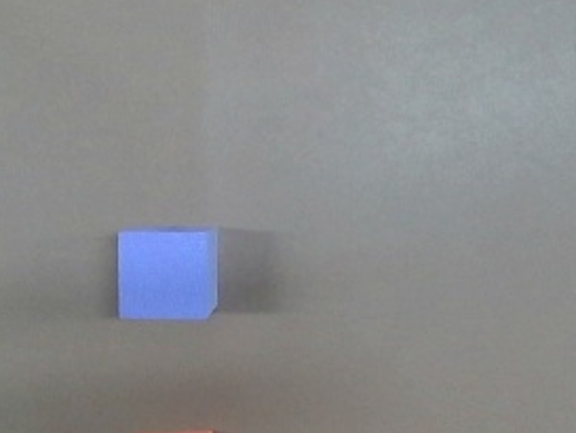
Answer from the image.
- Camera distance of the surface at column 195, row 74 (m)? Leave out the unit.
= 0.604
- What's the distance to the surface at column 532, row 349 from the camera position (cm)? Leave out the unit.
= 60.7
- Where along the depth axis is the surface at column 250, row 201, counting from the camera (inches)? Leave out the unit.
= 24.0
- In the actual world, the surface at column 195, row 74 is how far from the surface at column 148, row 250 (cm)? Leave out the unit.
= 13.8
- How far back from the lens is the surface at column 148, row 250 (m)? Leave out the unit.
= 0.554
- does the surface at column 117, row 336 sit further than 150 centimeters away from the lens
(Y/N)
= N
